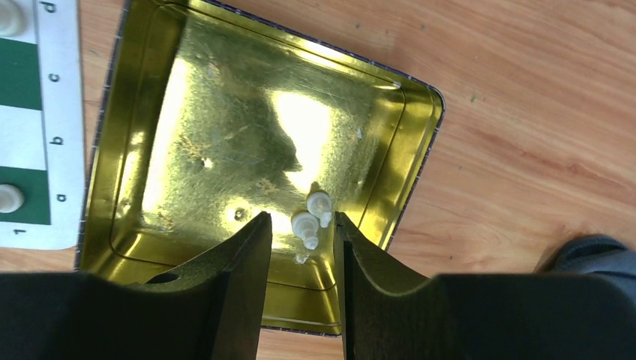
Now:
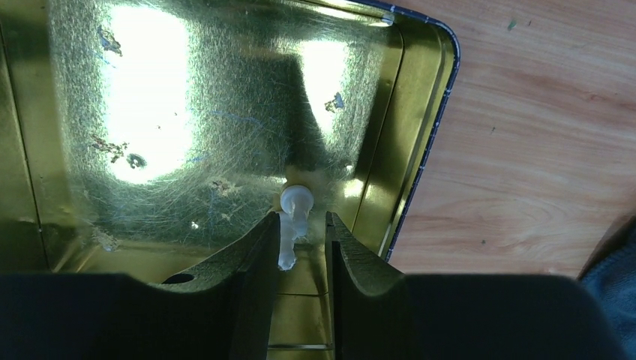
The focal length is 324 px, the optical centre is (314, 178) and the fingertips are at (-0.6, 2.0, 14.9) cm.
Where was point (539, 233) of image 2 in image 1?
[492, 255]
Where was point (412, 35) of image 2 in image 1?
[411, 96]
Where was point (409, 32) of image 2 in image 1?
[409, 94]
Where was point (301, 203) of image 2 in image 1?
[323, 206]
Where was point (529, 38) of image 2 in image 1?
[484, 109]
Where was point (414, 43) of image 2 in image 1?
[413, 100]
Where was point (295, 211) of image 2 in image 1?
[318, 211]
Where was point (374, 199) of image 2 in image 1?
[376, 208]
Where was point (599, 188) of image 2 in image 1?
[533, 222]
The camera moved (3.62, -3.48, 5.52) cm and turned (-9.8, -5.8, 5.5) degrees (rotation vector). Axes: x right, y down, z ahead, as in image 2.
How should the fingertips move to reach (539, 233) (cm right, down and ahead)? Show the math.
Match in image 1: (492, 255)
Lens distortion: small
Corrected for the turn = (492, 255) rotated by (9.8, 5.8, -5.5) degrees = (537, 182)
Shift in y = 182 - 233 = -51 px
Pixels from centre = 182 - 178 = 4 px
Depth = (focal length * move down - pixels from centre * move ahead) / shift = (324 * (-3.48) - 4 * 5.52) / (-51) = (-1127.52 - 22.08) / (-51) = -1149.6 / (-51) = 22.5 cm
Right of the camera: about 15.8 cm
Down from the camera: about 3.9 cm
From the fingertips = (right, down, depth) - fingertips = (15.8, 3.9, 22.5) - (-0.6, 2.0, 14.9) = (16.4, 1.9, 7.6) cm
Would closing now pinch that exact spot? no
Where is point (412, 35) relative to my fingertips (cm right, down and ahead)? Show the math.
Match in image 1: (411, 96)
Lens distortion: small
Corrected for the turn = (411, 96) rotated by (9.8, 5.8, -5.5) degrees = (444, 18)
Shift in x = 444 - 412 = 32 px
Pixels from centre = 444 - 314 = 130 px
Depth = (focal length * move right - pixels from centre * move ahead) / shift = (324 * 3.62 - 130 * 5.52) / 32 = (1172.88 - 717.6) / 32 = 455.28 / 32 = 14.2 cm
Right of the camera = (x - centre x) * depth / focal length = (412 - 314) * 14.2 / 324 = 4.3 cm
Down from the camera = (y - centre y) * depth / focal length = (35 - 178) * 14.2 / 324 = -6.3 cm
From the fingertips = (right, down, depth) - fingertips = (4.3, -6.3, 14.2) - (-0.6, 2.0, 14.9) = (4.9, -8.3, -0.7) cm
Would closing now pinch that exact spot? no
